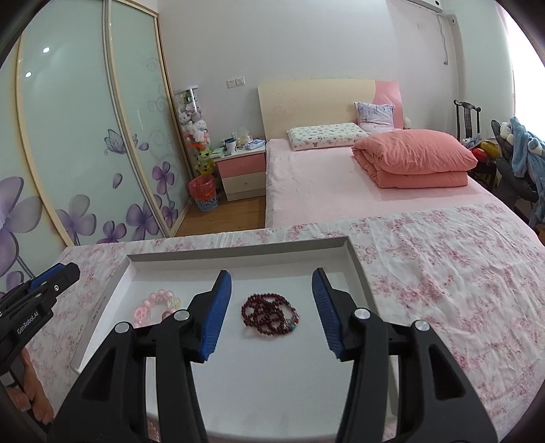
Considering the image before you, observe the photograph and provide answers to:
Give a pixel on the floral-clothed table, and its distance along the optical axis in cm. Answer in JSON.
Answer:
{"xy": [443, 259], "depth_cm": 21.3}

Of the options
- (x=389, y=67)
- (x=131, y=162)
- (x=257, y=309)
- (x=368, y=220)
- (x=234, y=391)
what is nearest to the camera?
(x=234, y=391)

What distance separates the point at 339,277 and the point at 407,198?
35.26 inches

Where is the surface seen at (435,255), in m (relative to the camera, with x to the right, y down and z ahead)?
(0.224, 0.047, 0.223)

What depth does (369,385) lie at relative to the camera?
0.04 meters

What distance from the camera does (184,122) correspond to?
5.605 feet

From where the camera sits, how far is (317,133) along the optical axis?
1.60 m

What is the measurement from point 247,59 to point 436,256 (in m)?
2.13

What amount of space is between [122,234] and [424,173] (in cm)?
178.5

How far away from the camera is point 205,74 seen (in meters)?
1.62

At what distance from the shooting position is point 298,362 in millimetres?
157

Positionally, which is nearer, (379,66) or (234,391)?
(234,391)

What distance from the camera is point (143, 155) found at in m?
1.34

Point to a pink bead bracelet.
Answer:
(152,302)

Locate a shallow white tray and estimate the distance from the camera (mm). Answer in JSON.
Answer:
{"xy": [358, 269], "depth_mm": 205}

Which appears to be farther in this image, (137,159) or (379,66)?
(379,66)

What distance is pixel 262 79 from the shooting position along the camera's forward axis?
1684 mm

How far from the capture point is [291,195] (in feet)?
3.43

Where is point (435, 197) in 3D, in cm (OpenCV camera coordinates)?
(84.1, -12.2, 84.0)

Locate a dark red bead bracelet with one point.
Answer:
[271, 314]

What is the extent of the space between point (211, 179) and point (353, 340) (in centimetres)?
198.4
